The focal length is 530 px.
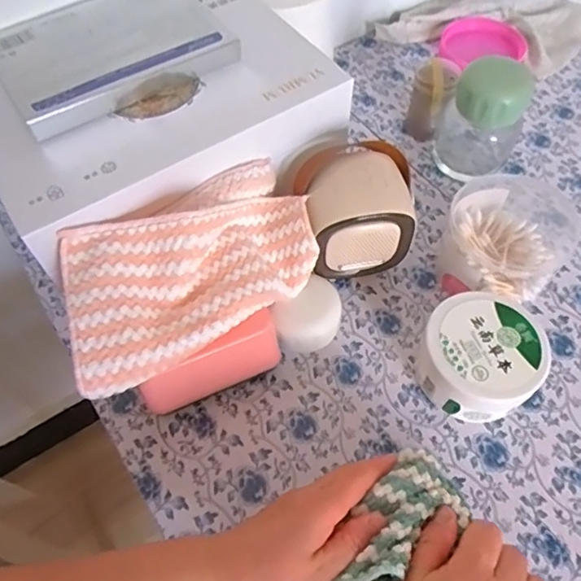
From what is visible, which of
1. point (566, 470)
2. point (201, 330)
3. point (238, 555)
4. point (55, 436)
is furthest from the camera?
point (55, 436)

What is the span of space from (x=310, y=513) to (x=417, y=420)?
14.9 cm

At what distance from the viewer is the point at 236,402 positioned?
1.445 feet

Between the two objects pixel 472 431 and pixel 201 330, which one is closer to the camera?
pixel 201 330

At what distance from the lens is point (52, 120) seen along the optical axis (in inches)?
15.78

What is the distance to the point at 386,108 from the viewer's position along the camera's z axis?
635 mm

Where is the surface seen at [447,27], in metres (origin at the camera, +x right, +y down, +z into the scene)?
(0.206, -0.344, 0.692)

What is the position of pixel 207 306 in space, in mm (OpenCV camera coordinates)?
(-60, 11, 383)

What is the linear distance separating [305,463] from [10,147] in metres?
0.425

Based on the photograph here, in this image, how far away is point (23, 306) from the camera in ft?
2.491

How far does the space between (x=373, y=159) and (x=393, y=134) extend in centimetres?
17.5

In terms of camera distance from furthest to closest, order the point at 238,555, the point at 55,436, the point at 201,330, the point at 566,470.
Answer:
1. the point at 55,436
2. the point at 566,470
3. the point at 201,330
4. the point at 238,555

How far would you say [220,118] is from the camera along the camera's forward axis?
419 millimetres

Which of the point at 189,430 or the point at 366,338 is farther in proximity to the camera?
the point at 366,338

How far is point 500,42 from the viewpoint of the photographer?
68.4 cm

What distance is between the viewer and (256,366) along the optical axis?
0.428 meters

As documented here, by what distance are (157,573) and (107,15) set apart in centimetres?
43.8

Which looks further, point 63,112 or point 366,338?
point 366,338

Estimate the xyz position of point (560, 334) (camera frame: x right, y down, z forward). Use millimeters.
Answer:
(239, 39, 469)

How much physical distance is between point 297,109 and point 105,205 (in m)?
0.171

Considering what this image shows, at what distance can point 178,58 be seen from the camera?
1.423 feet

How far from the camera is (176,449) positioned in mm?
421

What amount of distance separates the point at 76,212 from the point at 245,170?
0.136 meters
